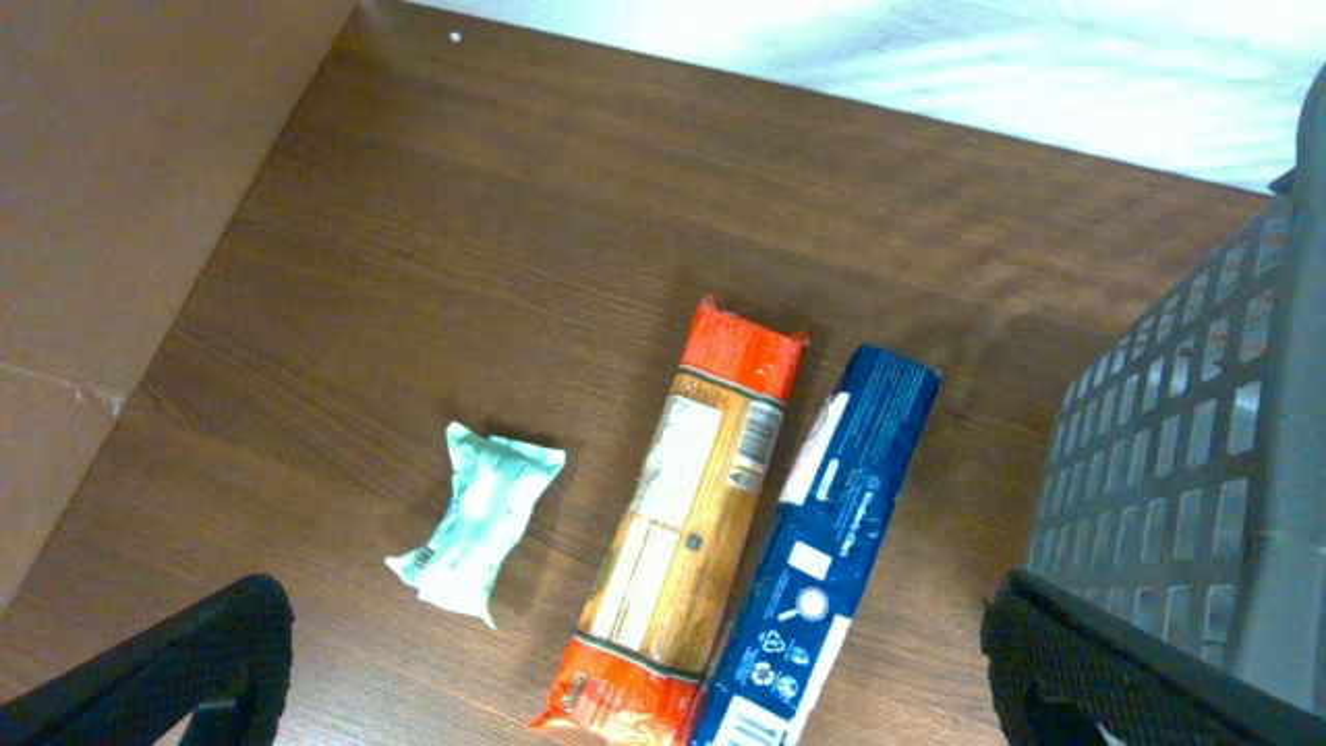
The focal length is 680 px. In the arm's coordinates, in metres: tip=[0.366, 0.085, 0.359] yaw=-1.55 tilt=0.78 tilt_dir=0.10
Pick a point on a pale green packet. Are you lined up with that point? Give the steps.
Pale green packet: at (504, 469)
Going straight down, the gripper lands at: (706, 604)
Gap right in the image: about -0.133 m
Gap up in the image: about 0.085 m
Image right, in the arm's axes = (cos(yaw), sin(yaw)) = (cos(-1.55), sin(-1.55)) = (0.021, -1.000)
Image up, in the arm's axes = (-sin(yaw), cos(yaw)) = (1.000, 0.021)
Move = gap right * image right + gap up * image up = -0.133 * (0.021, -1.000) + 0.085 * (1.000, 0.021) = (0.082, 0.135) m
Target = tip + move = (0.366, 0.085) + (0.082, 0.135) = (0.448, 0.220) m
Length of the move = sqrt(0.082^2 + 0.135^2) = 0.158 m
Lined up (within 0.02 m)? 0.158 >= 0.02, so no
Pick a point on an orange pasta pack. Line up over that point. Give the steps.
Orange pasta pack: at (643, 643)
Going straight down, the gripper lands at: (706, 604)
Gap right in the image: about -0.038 m
Gap up in the image: about -0.022 m
Image right, in the arm's axes = (cos(yaw), sin(yaw)) = (cos(-1.55), sin(-1.55)) = (0.021, -1.000)
Image up, in the arm's axes = (-sin(yaw), cos(yaw)) = (1.000, 0.021)
Move = gap right * image right + gap up * image up = -0.038 * (0.021, -1.000) + (-0.022) * (1.000, 0.021) = (-0.023, 0.038) m
Target = tip + move = (0.366, 0.085) + (-0.023, 0.038) = (0.343, 0.123) m
Length of the move = sqrt((-0.023)^2 + 0.038^2) = 0.044 m
Already lined up (within 0.02 m)? 0.044 >= 0.02, so no
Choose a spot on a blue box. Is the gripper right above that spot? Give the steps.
Blue box: at (844, 479)
Going straight down, the gripper lands at: (706, 604)
Gap right in the image: about 0.082 m
Gap up in the image: about 0.069 m
Image right, in the arm's axes = (cos(yaw), sin(yaw)) = (cos(-1.55), sin(-1.55)) = (0.021, -1.000)
Image up, in the arm's axes = (-sin(yaw), cos(yaw)) = (1.000, 0.021)
Move = gap right * image right + gap up * image up = 0.082 * (0.021, -1.000) + 0.069 * (1.000, 0.021) = (0.071, -0.081) m
Target = tip + move = (0.366, 0.085) + (0.071, -0.081) = (0.437, 0.004) m
Length of the move = sqrt(0.071^2 + (-0.081)^2) = 0.108 m
Lined up (within 0.02 m)? 0.108 >= 0.02, so no
